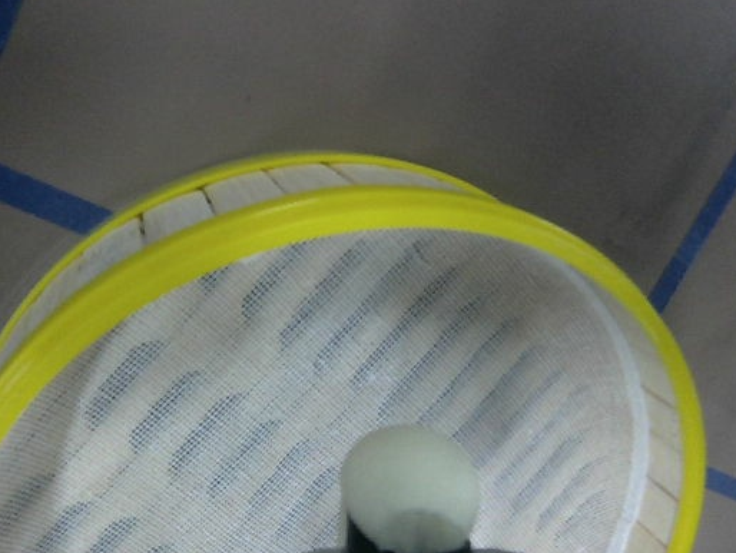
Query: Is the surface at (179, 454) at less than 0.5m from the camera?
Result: yes
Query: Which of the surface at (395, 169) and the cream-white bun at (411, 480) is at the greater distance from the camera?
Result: the surface at (395, 169)
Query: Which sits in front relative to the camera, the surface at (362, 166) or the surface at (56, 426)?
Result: the surface at (56, 426)
